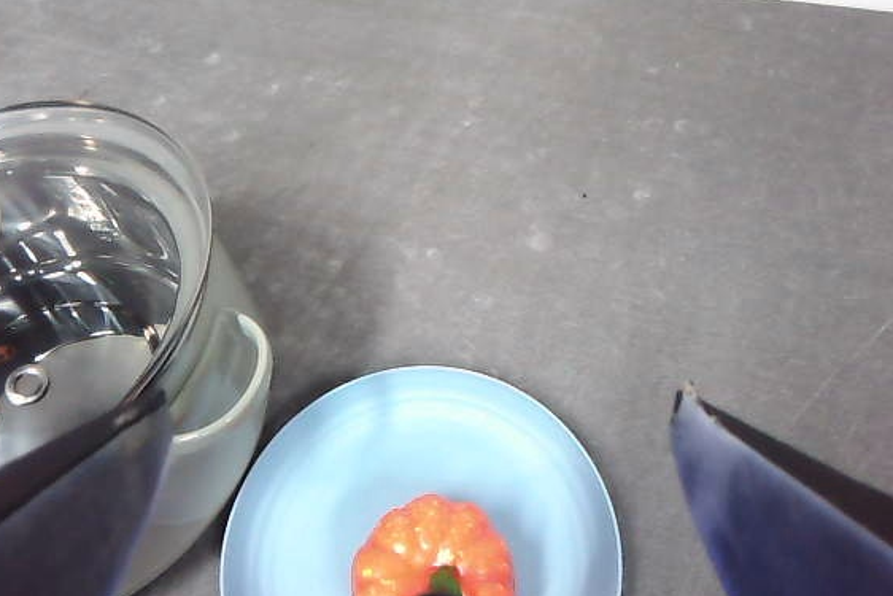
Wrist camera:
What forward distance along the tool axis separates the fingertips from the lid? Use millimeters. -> 291
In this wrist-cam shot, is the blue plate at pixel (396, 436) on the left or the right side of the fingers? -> left
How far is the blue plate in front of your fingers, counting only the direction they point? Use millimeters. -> 237
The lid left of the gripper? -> yes
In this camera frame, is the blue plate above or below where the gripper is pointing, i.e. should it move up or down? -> down
